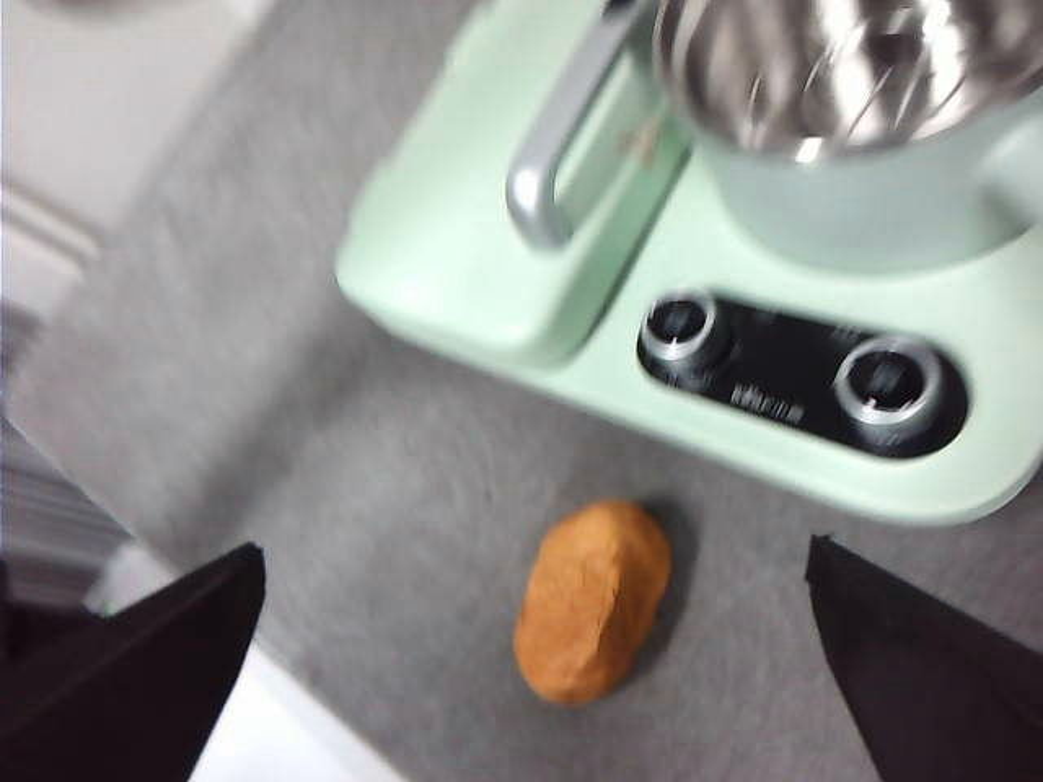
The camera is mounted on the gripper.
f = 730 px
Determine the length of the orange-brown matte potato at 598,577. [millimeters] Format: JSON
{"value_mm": 89}
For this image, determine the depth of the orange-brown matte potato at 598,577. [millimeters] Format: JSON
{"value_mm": 314}
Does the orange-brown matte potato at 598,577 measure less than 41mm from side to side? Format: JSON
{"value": false}
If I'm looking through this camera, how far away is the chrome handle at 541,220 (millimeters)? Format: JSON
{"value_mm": 327}
